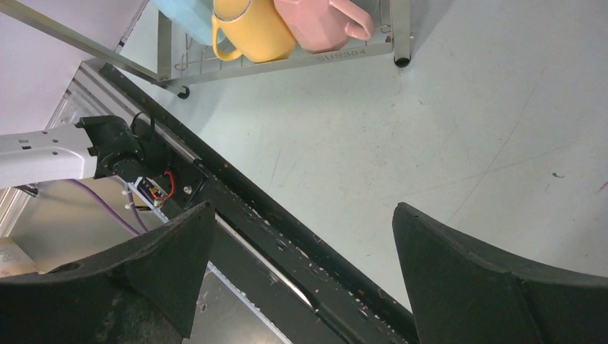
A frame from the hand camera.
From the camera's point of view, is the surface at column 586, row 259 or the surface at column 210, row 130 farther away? the surface at column 210, row 130
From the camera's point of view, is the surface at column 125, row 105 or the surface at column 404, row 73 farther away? the surface at column 125, row 105
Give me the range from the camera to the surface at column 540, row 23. 39.1 cm
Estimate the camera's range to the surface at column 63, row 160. 38.4 cm
